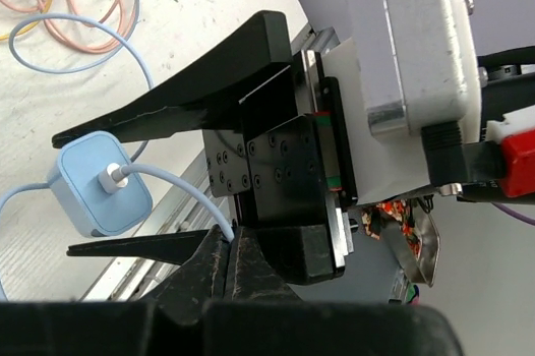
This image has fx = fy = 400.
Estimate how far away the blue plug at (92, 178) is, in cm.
15.8
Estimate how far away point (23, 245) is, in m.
0.329
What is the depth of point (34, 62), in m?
0.349
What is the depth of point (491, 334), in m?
2.080
